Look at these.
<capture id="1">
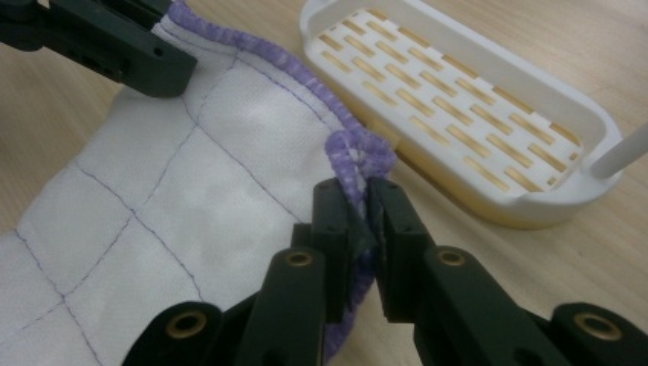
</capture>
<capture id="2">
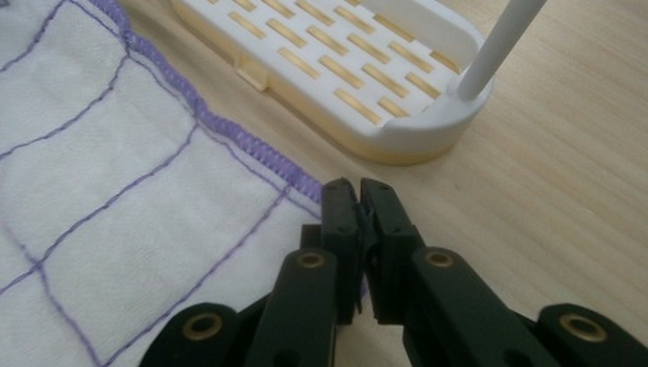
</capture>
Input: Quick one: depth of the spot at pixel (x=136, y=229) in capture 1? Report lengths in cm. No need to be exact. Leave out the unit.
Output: 13
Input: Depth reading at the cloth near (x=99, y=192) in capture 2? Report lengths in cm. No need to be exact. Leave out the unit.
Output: 13
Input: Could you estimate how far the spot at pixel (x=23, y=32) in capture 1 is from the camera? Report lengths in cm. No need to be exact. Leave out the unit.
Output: 10
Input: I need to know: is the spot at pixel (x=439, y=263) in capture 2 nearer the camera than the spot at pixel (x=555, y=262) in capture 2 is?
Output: yes
